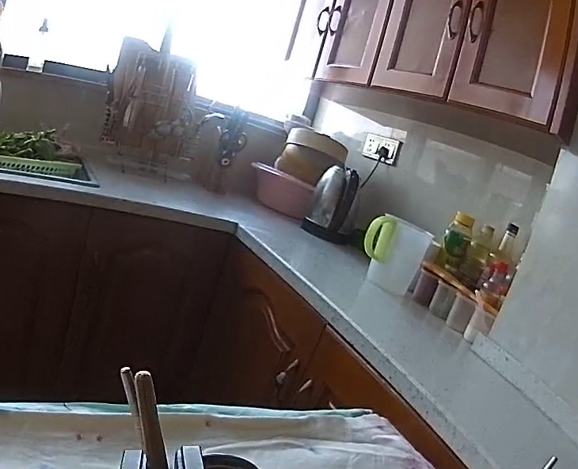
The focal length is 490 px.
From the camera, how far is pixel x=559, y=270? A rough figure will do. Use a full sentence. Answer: The distance from the camera to pixel x=559, y=270 is 0.82 m.
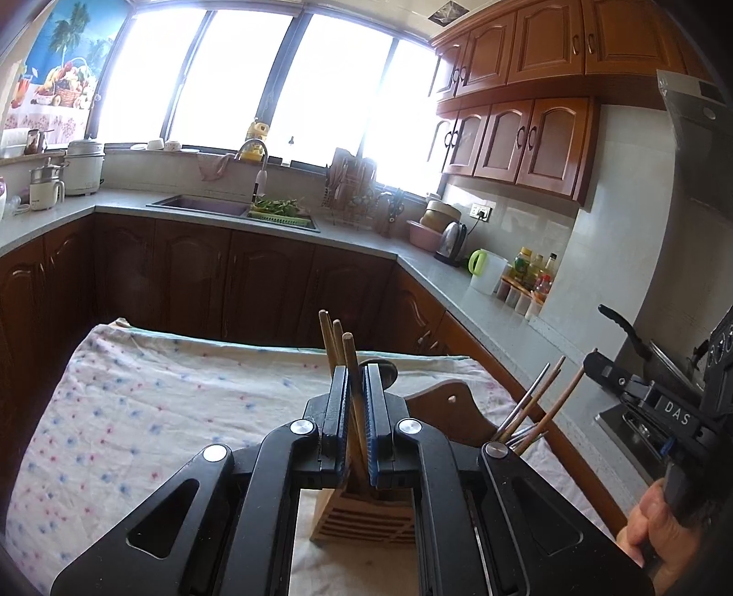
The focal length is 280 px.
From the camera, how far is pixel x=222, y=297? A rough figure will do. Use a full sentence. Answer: The distance from the camera to pixel x=222, y=297 is 1.14 m.
